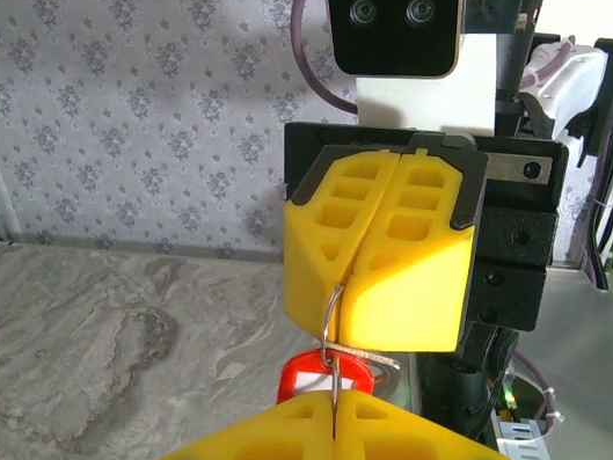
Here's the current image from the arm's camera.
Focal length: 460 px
Weighing the key at (362, 356) against the spot at pixel (598, 183) for camera distance, the nearer is the key at (362, 356).
Weighing the spot at pixel (398, 118) against the spot at pixel (491, 432) for camera distance, the nearer is the spot at pixel (398, 118).
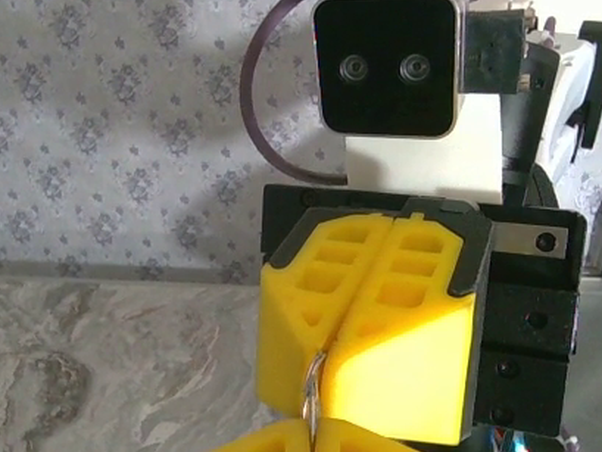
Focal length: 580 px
Weighing the spot at pixel (540, 267) against the spot at pixel (533, 142) for camera distance, the nearer is the spot at pixel (540, 267).
Weighing the spot at pixel (242, 24) against the spot at pixel (468, 44) for camera distance, the nearer is the spot at pixel (468, 44).
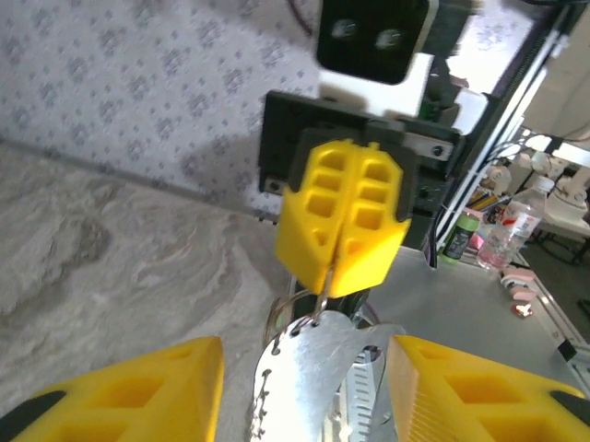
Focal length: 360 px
Weighing the spot at pixel (167, 66) against the spot at pixel (283, 161) for camera distance, the nearer is the spot at pixel (283, 161).
Weighing the spot at pixel (560, 278) against the spot at pixel (11, 284) for camera distance, the nearer is the spot at pixel (11, 284).
